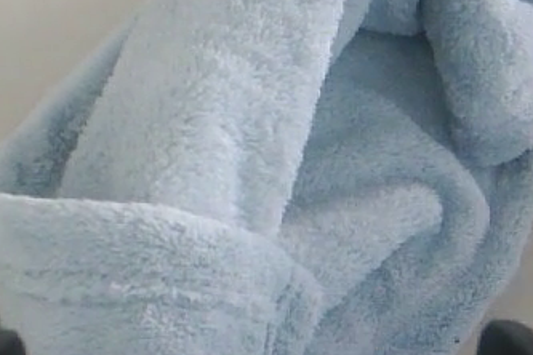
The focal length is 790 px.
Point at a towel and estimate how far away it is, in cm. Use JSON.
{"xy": [258, 219], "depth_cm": 22.6}
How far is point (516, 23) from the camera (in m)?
0.279
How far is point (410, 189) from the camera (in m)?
0.289
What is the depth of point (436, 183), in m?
0.297
